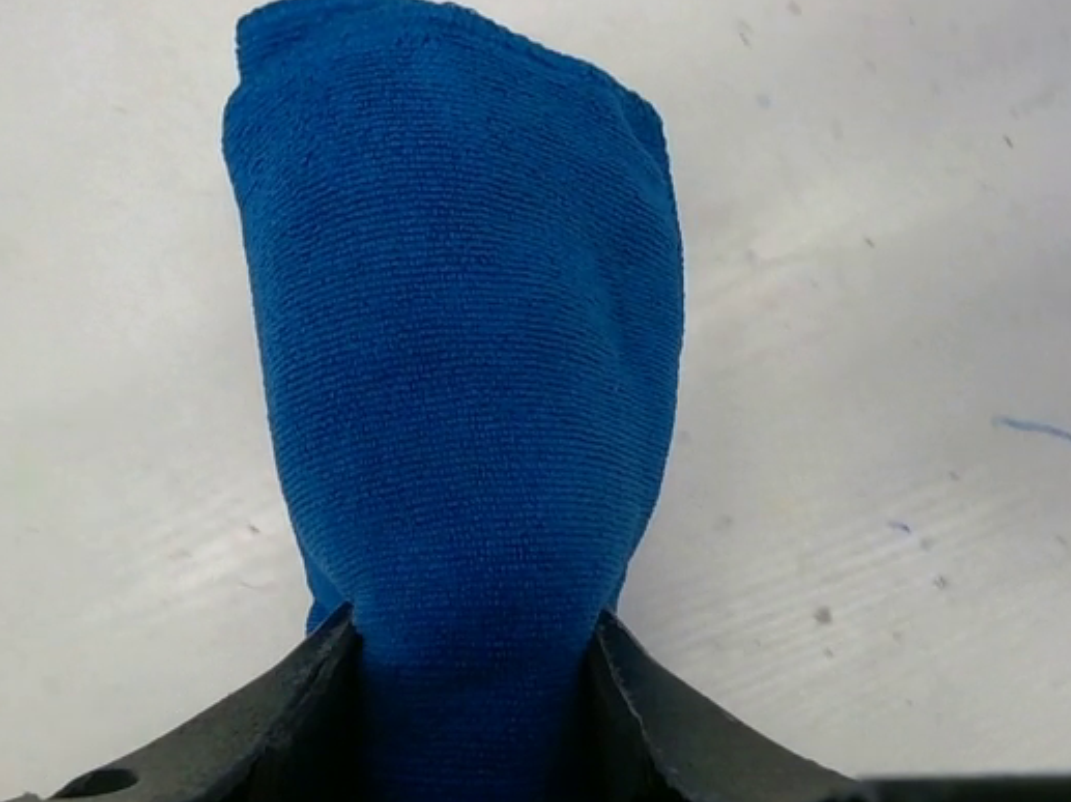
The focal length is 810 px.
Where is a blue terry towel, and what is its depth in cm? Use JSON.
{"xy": [454, 189], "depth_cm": 11.0}
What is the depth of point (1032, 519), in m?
0.21
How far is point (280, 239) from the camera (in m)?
0.11
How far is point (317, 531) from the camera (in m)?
0.11
